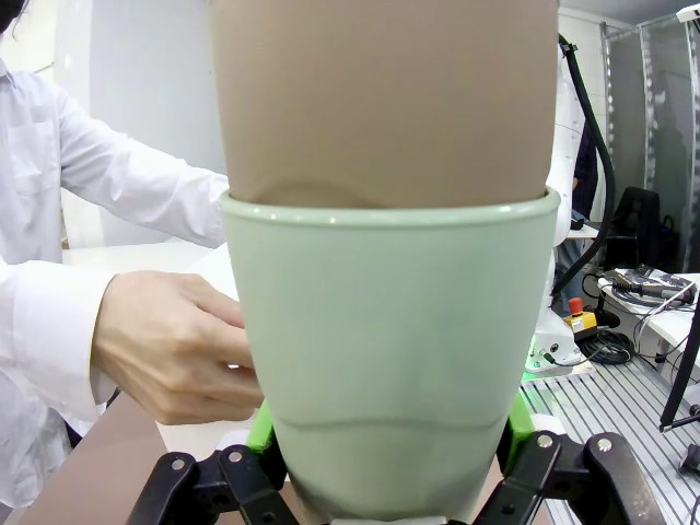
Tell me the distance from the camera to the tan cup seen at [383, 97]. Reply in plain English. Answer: That's 5.4 centimetres.
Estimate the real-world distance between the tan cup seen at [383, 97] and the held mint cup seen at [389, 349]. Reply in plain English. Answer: 4.1 centimetres or so.
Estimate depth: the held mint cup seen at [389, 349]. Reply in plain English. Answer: The camera is 6.8 centimetres from the held mint cup seen at [389, 349].
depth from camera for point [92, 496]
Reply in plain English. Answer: Point [92, 496] sits about 35.0 centimetres away.
